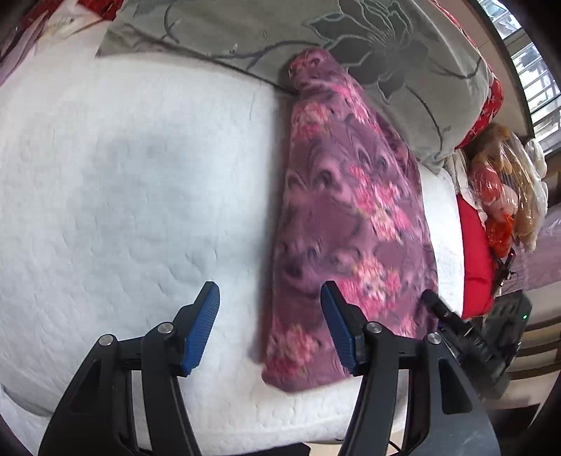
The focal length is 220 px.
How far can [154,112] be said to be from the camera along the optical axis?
14.9 centimetres

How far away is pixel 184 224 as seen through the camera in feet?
0.479

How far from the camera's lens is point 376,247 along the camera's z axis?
15.5 centimetres

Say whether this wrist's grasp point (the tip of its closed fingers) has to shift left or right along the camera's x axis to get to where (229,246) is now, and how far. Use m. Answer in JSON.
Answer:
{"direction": "left", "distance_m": 0.031}

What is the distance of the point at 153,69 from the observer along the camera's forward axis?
154 millimetres

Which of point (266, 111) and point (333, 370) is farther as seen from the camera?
point (266, 111)

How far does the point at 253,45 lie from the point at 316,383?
0.335m

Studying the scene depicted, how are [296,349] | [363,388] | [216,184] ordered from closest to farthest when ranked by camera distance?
[363,388] → [296,349] → [216,184]

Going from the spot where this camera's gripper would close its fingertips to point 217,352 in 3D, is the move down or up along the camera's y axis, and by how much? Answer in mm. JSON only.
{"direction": "down", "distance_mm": 53}

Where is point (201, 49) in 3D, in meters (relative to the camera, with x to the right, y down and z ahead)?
(-0.080, -0.204, 0.171)

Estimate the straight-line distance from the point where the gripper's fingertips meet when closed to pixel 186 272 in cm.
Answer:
6.0

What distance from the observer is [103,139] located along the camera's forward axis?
127 millimetres

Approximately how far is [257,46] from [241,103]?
91mm

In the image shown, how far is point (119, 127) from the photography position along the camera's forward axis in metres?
0.134

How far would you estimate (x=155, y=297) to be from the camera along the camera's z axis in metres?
0.126

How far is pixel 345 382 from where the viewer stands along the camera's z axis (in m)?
0.167

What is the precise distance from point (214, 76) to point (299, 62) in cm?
9.5

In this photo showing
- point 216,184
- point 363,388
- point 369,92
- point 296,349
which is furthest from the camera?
point 369,92

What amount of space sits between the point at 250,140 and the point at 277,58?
0.128 metres

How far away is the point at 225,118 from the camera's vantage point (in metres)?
0.179

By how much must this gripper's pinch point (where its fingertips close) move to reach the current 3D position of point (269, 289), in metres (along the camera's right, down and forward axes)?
(-0.001, 0.011, 0.032)

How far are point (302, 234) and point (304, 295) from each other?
41mm

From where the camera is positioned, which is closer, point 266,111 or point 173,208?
point 173,208

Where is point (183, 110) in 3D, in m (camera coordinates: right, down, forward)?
(-0.079, -0.107, 0.162)

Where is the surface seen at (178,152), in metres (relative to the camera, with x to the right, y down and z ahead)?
(-0.075, -0.063, 0.155)

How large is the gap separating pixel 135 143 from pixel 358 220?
0.605 ft

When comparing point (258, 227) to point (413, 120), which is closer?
point (258, 227)
